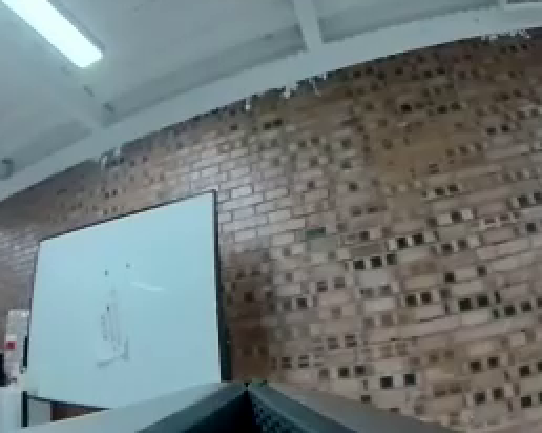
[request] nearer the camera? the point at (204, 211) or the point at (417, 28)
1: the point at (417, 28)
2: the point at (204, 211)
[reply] 2
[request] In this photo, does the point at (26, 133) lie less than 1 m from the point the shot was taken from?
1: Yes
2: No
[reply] 2
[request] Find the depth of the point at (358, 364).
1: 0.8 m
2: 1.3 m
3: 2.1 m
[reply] 2
